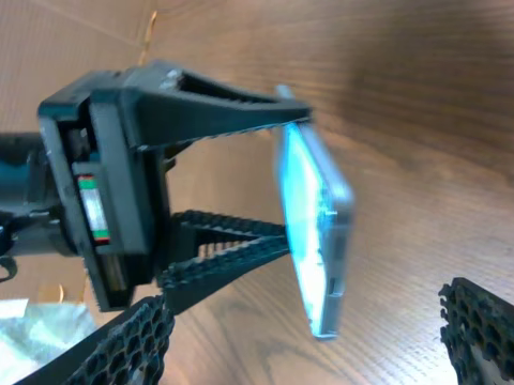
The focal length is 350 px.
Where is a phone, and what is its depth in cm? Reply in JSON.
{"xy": [318, 199], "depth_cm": 11.8}
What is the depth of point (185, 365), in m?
0.451
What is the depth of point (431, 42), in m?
0.279
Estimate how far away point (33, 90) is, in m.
0.658
